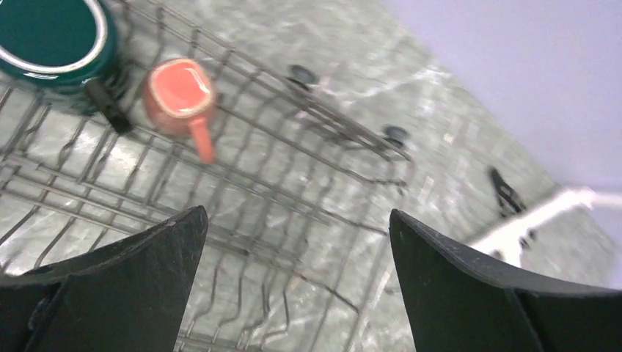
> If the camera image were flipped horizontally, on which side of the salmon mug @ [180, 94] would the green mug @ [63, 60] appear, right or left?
right
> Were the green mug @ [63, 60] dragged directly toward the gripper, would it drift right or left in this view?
right
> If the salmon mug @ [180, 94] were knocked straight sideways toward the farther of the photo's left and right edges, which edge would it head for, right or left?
right
